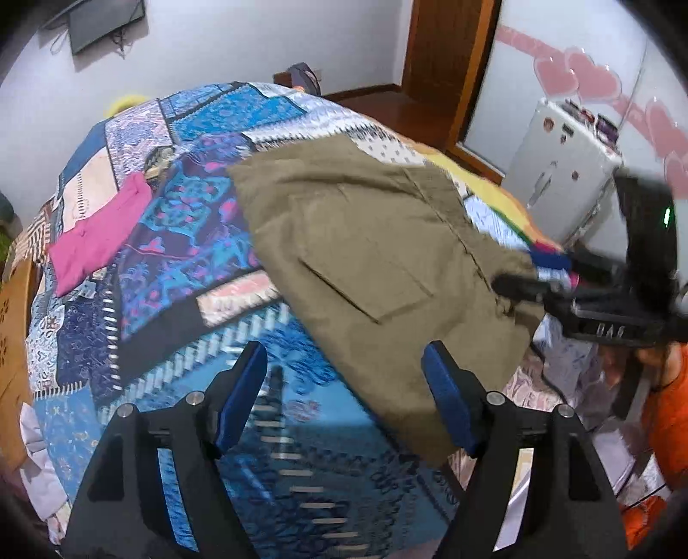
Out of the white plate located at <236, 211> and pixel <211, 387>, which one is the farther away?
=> white plate not found
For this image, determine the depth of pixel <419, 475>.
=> 9.9 centimeters
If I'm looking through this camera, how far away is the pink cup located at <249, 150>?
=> not visible
